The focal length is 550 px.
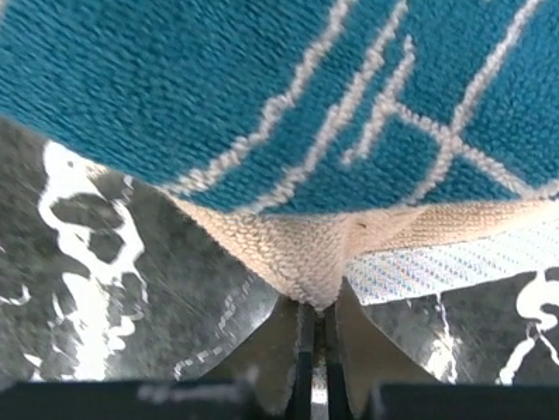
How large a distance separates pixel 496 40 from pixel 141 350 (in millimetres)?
130

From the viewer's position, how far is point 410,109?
94 mm

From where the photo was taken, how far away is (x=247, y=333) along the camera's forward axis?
6.38 inches

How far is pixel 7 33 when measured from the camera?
9.0cm

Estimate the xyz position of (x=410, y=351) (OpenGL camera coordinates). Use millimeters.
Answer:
(40, -43, -164)

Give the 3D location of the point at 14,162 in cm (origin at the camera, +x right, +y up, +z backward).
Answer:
(-6.3, 1.1, -13.8)

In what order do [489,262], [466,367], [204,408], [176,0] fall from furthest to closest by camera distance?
[466,367]
[489,262]
[176,0]
[204,408]

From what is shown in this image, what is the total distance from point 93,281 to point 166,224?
0.03m

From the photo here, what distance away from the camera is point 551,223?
0.418ft

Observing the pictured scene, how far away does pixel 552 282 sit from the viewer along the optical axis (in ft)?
0.49

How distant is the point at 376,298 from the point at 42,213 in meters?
0.09

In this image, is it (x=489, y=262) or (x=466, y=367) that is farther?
(x=466, y=367)

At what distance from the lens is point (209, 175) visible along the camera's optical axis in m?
0.10

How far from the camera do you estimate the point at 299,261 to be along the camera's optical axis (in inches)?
4.36

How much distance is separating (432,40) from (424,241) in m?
0.06

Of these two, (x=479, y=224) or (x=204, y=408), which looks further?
(x=479, y=224)

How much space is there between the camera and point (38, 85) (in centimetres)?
9.4

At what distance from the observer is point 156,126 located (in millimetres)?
96

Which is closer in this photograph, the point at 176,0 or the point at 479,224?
the point at 176,0

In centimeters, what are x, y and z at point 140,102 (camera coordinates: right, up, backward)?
(-2.3, 1.8, -9.5)

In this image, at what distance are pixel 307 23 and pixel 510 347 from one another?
0.12 m

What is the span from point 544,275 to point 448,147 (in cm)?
7.3

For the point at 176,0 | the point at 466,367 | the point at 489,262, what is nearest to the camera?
the point at 176,0
